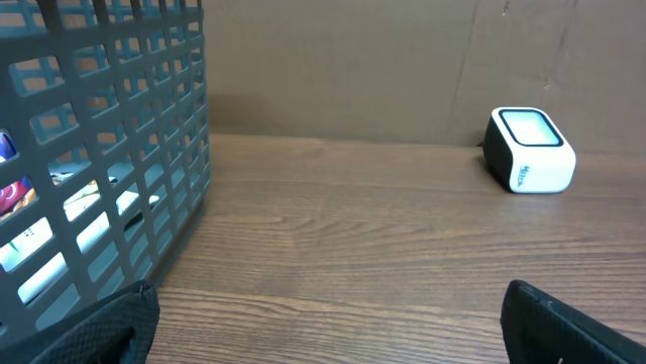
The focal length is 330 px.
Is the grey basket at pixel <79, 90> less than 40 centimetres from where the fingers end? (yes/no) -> Yes.
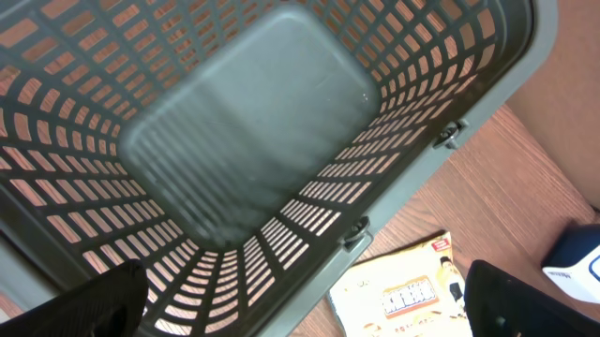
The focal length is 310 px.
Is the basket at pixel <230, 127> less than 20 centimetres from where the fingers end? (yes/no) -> No.
